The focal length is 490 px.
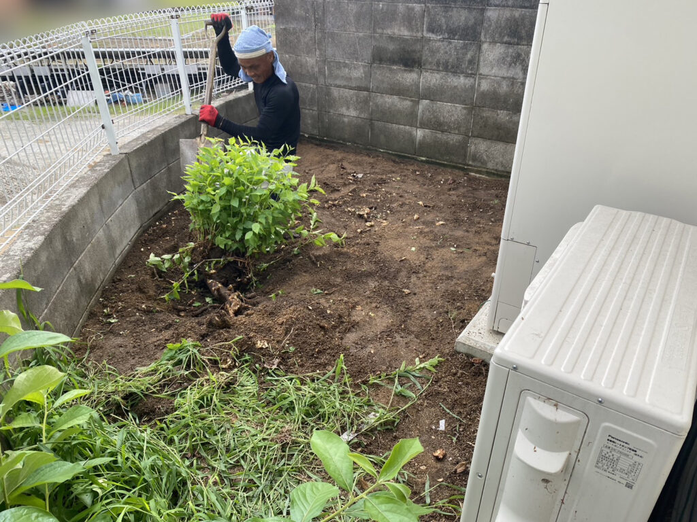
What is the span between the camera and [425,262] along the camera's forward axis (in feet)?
12.1

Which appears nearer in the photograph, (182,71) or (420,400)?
(420,400)

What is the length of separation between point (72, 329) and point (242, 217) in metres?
1.20

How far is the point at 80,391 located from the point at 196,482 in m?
0.65

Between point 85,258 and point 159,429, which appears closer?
point 159,429

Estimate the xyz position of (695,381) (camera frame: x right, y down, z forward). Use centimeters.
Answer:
(76, 26, 107)

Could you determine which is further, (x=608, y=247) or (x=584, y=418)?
(x=608, y=247)

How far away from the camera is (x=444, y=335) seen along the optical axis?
2938mm

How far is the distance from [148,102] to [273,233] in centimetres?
197

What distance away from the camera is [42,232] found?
8.59ft

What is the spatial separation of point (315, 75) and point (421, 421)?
4487mm

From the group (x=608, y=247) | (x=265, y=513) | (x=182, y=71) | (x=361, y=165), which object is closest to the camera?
(x=608, y=247)

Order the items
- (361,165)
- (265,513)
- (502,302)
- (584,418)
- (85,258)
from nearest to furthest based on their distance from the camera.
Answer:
(584,418) → (265,513) → (502,302) → (85,258) → (361,165)

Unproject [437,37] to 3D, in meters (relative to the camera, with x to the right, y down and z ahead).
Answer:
(0.87, -2.21, 4.81)

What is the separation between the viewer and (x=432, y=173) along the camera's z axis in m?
5.27

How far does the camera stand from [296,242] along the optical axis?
12.4 feet

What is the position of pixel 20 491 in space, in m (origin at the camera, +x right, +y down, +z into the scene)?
(-0.88, 0.62, 1.31)

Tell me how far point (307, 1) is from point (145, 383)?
458 centimetres

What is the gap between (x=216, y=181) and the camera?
3.25 metres

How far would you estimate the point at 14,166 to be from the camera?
8.91ft

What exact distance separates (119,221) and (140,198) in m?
0.42

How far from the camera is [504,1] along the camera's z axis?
4363 millimetres

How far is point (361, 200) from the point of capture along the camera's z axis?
4.69m
